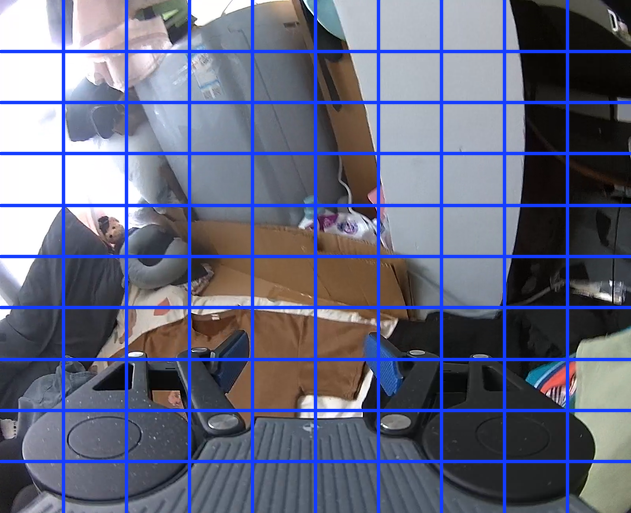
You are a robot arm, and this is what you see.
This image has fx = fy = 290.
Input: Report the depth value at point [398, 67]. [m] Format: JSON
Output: {"answer_m": 0.326}
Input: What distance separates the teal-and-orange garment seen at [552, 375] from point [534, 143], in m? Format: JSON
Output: {"answer_m": 0.422}
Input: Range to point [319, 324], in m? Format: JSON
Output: {"answer_m": 0.739}
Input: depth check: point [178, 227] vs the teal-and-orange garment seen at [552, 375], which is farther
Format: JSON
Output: {"answer": "point [178, 227]"}
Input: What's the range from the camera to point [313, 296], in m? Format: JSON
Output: {"answer_m": 0.851}
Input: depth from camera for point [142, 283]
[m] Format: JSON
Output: {"answer_m": 0.938}
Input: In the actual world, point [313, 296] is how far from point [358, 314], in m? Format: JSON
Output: {"answer_m": 0.155}
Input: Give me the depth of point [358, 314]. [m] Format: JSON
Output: {"answer_m": 0.758}
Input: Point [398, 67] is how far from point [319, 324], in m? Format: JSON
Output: {"answer_m": 0.598}
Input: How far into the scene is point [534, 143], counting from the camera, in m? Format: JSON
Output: {"answer_m": 0.414}
